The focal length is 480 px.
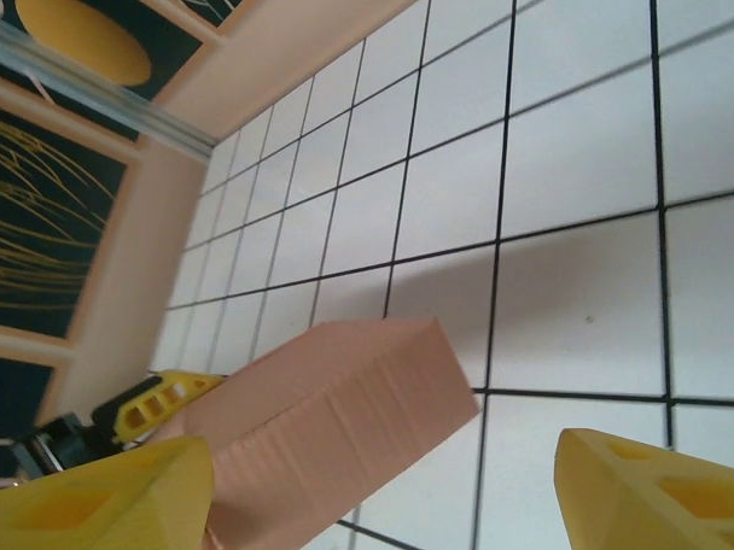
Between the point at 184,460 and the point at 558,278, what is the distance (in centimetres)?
24.8

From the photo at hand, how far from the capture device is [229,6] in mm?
599

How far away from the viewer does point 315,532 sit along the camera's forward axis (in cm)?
15.1

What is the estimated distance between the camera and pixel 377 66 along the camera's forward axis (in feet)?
1.69

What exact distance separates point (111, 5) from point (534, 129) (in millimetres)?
601

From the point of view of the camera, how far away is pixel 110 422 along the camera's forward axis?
24.9cm

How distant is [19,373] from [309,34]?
0.62 m

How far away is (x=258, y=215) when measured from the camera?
61.7cm

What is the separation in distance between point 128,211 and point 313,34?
1.429 ft

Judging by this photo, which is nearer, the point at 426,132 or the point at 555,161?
the point at 555,161

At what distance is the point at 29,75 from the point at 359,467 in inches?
33.74

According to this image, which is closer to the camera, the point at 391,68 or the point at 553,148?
the point at 553,148

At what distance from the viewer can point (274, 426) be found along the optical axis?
0.15 meters

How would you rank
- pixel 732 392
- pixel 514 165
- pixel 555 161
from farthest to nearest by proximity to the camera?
pixel 514 165 → pixel 555 161 → pixel 732 392

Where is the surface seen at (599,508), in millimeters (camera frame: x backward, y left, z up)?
(-75, -37, -38)

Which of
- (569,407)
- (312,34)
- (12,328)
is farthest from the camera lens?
(12,328)

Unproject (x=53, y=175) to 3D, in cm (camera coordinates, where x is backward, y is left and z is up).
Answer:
(-74.4, 48.9, 15.5)

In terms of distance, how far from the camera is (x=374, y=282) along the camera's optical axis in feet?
1.32

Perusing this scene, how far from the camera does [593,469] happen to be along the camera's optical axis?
77 mm

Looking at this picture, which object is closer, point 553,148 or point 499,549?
point 499,549

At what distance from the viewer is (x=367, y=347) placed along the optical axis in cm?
18.0

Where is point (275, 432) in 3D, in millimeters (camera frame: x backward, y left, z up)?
(-150, 29, -50)

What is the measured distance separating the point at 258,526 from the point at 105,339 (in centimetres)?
71.8
